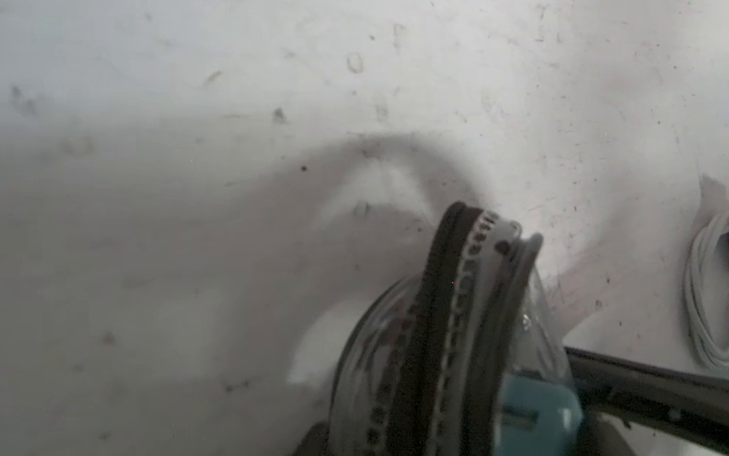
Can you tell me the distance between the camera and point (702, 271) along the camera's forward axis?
184mm

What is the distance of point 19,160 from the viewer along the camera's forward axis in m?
0.08

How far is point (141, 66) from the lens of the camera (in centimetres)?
8.4

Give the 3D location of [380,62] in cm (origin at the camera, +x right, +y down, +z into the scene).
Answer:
(0.4, -3.4, 10.6)

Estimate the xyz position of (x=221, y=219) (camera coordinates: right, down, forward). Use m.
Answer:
(-0.024, -0.002, 0.093)

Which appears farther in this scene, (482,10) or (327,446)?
(482,10)

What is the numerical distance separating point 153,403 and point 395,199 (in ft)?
0.18

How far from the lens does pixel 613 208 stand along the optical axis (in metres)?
0.15

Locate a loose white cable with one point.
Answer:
(723,300)

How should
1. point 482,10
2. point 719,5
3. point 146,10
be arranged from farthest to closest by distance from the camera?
point 719,5 > point 482,10 > point 146,10

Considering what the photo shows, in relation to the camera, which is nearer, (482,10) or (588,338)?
(482,10)

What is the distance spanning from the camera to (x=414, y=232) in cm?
11.4

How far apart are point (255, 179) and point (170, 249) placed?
17mm

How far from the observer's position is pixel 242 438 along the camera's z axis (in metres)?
0.10

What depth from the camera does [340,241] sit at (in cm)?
10.4

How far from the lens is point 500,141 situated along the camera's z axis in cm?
12.5

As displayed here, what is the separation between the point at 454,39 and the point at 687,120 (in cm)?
13.2

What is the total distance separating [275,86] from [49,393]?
0.06 m
